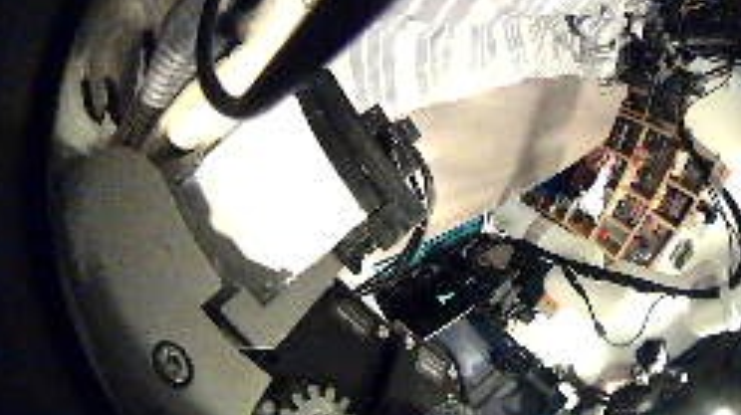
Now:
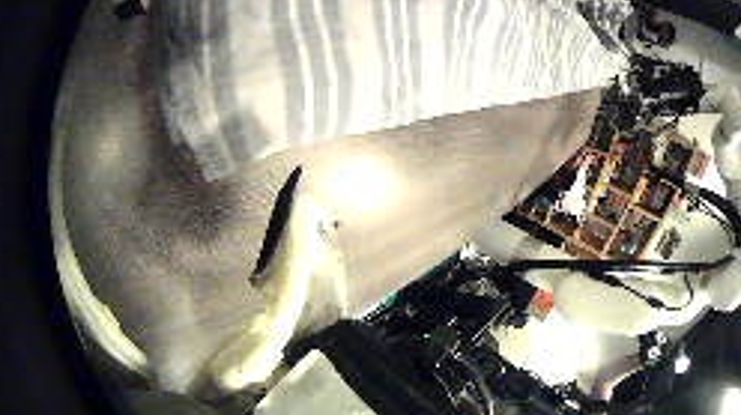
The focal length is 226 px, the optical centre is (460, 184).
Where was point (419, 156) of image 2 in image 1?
[464, 132]
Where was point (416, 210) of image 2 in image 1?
[457, 172]
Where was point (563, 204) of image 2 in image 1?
[581, 203]
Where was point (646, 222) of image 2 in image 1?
[662, 230]
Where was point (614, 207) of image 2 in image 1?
[632, 212]
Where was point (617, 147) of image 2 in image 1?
[639, 153]
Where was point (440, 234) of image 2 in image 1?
[470, 195]
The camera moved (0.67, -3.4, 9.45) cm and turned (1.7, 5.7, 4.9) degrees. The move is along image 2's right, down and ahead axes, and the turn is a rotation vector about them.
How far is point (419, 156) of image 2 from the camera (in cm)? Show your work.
Same point in image 1: (464, 132)
Lens distortion: small
Corrected for the turn = (464, 132) rotated by (-1.7, -5.7, -4.9) degrees = (437, 140)
Shift in x = 437 - 419 = 18 px
Pixels from centre = 437 - 460 = -23 px
Depth = (focal length × move right - pixels from centre × move ahead) / shift = (226 × 0.67 - (-23) × 9.45) / 18 = (151.42 - (-217.35)) / 18 = 368.77 / 18 = 20.5 cm
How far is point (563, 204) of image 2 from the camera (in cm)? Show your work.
Same point in image 1: (581, 203)
Lens distortion: too large to triangulate
Estimated depth ≈ 165.7 cm
